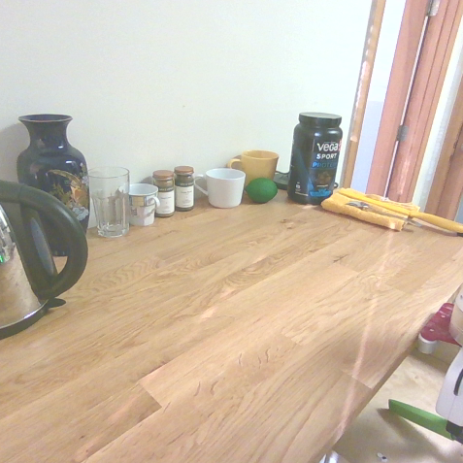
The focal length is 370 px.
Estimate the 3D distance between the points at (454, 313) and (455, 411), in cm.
12.1
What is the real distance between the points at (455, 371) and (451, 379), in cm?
1.1
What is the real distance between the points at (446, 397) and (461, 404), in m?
0.017
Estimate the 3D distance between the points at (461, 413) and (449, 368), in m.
0.054
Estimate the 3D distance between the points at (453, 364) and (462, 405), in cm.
4.7
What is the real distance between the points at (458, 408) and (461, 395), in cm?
1.8
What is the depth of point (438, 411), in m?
0.477
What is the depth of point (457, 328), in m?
0.494
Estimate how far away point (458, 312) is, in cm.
49.0
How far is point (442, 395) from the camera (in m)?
0.469
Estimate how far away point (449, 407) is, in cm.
46.4
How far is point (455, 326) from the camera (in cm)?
49.7
